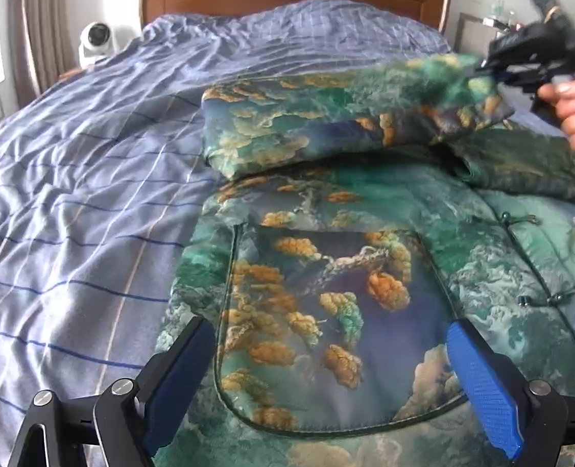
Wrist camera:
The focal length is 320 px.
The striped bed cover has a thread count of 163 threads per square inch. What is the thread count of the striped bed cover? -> 163 threads per square inch
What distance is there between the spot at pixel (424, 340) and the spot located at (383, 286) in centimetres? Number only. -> 4.4
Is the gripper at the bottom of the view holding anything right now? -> No, nothing
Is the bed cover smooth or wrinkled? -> Wrinkled
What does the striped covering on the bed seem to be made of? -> It seems to be made of a soft woven fabric.
